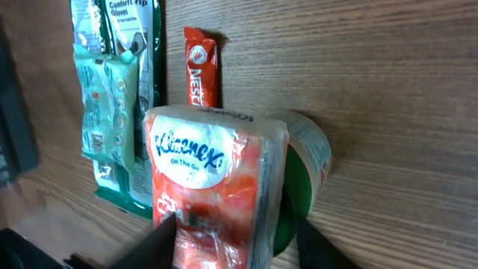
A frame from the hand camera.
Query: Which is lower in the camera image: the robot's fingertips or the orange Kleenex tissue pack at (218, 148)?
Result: the robot's fingertips
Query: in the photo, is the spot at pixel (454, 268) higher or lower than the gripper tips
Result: lower
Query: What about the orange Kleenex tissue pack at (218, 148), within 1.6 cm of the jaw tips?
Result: no
